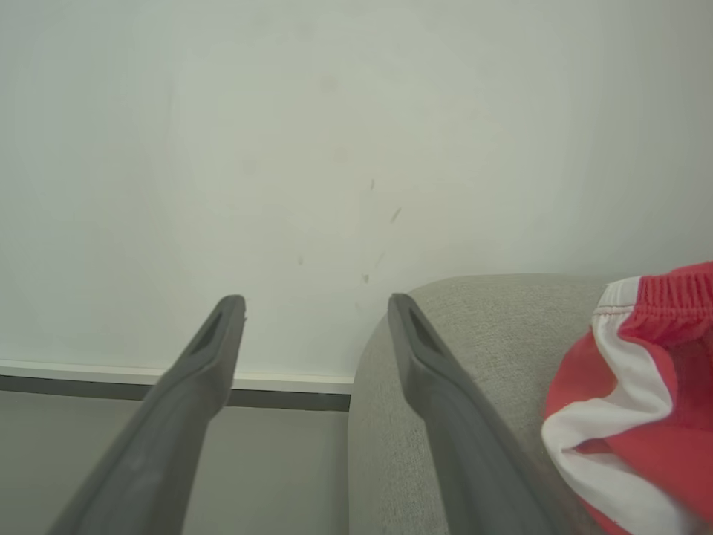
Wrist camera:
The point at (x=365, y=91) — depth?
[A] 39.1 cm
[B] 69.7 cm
[A] 39.1 cm
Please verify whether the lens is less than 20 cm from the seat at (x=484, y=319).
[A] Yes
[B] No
[B] No
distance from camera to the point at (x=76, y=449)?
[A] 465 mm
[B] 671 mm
[A] 465 mm
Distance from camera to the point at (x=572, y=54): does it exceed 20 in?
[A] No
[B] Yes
[A] No
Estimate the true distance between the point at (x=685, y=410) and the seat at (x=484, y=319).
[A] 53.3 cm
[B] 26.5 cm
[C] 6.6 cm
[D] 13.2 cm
[D] 13.2 cm
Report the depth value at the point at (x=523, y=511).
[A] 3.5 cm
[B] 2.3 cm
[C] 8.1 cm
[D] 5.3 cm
[D] 5.3 cm
